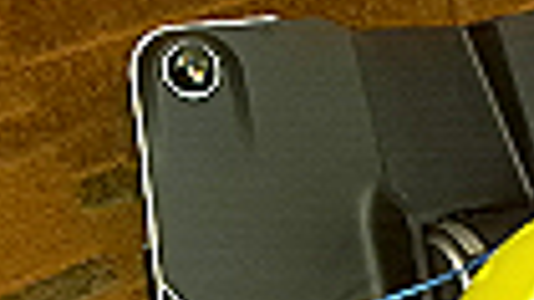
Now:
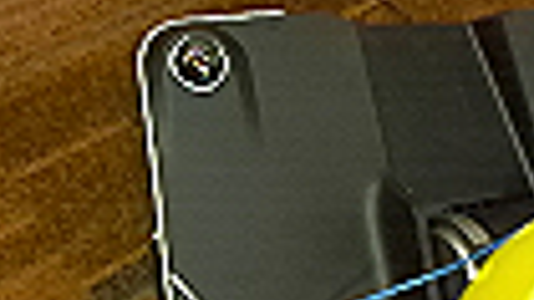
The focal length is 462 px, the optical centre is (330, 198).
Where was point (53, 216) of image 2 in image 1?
[54, 106]
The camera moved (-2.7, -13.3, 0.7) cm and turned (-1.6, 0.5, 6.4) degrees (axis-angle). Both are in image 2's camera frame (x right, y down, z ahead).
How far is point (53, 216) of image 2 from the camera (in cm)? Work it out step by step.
In image 1: (54, 106)
Lens distortion: small
Without the rotation = (54, 106) rotated by (1.6, -0.5, -6.4) degrees = (38, 124)
Shift in y = 124 - 216 = -92 px
Pixels from centre = 124 - 198 = -74 px
Depth = (focal length · move down - pixels from centre · move ahead) / shift = (462 · (-13.3) - (-74) · 0.7) / (-92) = (-6144.6 - (-51.8)) / (-92) = -6092.8 / (-92) = 66.2 cm
